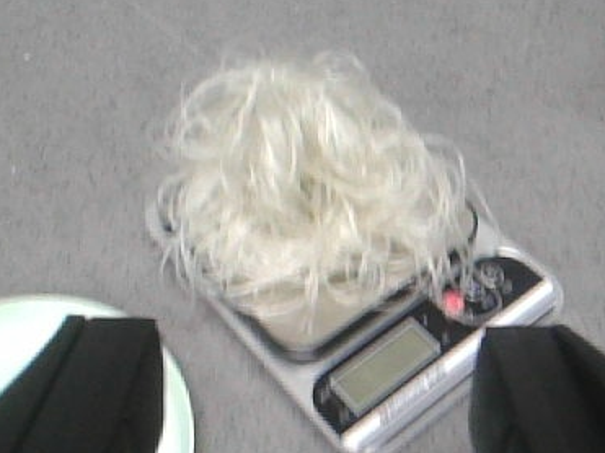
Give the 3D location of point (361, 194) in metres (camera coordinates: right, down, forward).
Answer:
(0.027, -0.015, 0.370)

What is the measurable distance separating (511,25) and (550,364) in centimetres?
53.3

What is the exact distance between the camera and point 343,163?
14.43 inches

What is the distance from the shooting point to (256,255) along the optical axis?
0.389m

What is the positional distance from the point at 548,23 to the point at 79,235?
1.214ft

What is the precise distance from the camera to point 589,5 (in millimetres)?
602

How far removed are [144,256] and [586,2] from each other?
1.273ft

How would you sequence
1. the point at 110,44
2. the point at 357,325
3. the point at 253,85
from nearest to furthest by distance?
1. the point at 253,85
2. the point at 357,325
3. the point at 110,44

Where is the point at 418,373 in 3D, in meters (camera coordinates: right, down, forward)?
(0.056, 0.071, 0.386)

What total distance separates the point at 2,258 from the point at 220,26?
247 mm

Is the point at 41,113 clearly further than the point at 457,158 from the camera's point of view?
Yes

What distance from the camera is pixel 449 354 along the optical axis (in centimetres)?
39.2

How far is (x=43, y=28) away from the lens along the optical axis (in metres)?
0.624

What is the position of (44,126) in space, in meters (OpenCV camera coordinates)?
(-0.175, -0.069, 0.549)

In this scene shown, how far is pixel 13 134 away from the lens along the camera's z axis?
0.546 metres

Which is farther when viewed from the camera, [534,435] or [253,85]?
[253,85]

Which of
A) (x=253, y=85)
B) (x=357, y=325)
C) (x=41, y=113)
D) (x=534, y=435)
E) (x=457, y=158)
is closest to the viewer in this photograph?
(x=534, y=435)

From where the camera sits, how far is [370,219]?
1.245 ft

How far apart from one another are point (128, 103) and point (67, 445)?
1.627 ft

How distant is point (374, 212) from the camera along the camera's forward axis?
1.239ft

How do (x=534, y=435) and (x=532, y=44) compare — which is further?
(x=532, y=44)

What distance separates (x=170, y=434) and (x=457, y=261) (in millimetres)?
170

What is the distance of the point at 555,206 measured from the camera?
47.6cm
